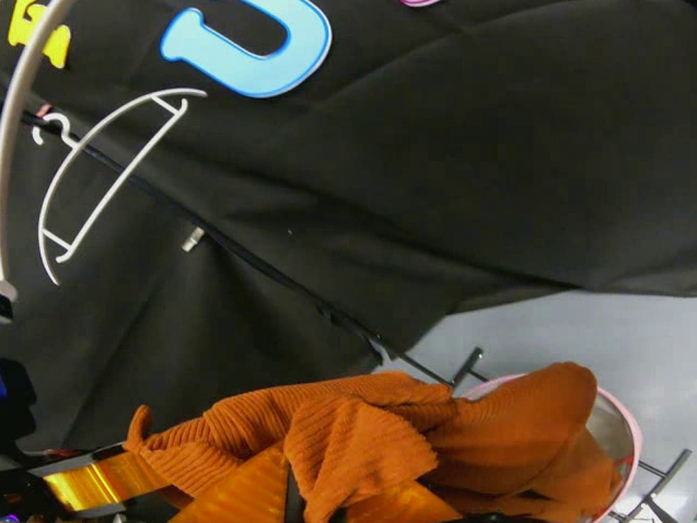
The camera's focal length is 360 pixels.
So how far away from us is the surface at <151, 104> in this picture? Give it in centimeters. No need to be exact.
Estimated at 63 centimeters.
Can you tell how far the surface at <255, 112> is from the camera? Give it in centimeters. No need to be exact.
It's 60 centimeters away.
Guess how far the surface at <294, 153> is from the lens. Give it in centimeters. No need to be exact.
69 centimeters or so.
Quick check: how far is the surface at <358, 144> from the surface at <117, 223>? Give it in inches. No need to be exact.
The distance is about 26 inches.
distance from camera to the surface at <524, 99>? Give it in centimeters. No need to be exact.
The surface at <524, 99> sits about 44 centimeters away.
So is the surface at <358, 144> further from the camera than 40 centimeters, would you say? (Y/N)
Y
